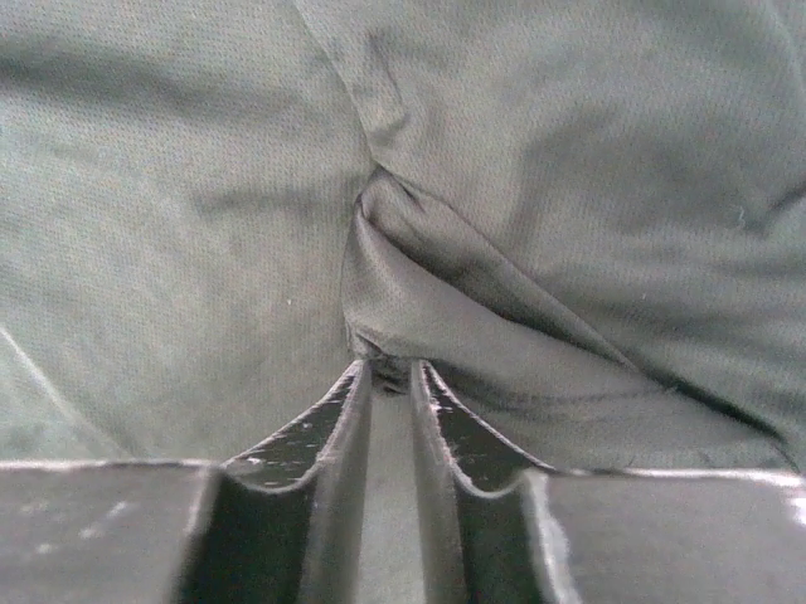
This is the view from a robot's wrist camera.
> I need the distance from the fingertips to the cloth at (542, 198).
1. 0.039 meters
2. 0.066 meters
2
